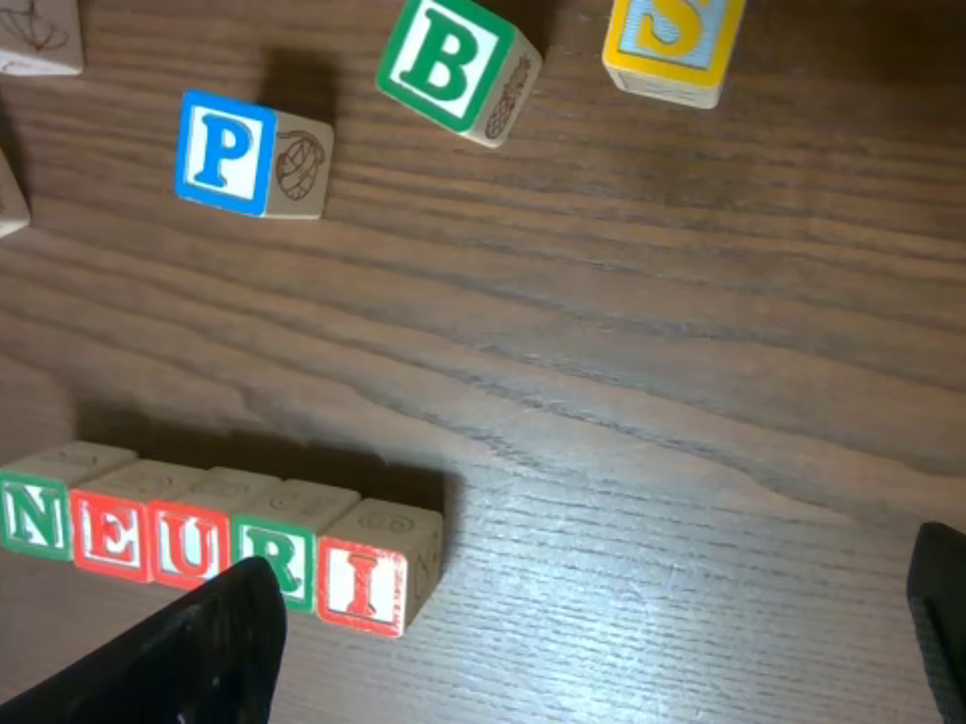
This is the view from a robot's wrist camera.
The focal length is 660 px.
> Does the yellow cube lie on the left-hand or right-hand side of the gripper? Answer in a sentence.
I'm going with right.
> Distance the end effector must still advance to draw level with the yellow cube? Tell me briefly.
The yellow cube: 10.2 centimetres.
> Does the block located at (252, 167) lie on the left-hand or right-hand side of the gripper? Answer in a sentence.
I'm going with left.
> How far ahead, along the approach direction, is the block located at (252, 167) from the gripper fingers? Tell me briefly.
Around 11.5 centimetres forward.
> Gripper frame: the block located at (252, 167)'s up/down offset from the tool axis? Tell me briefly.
A correction of 4.4 centimetres up.
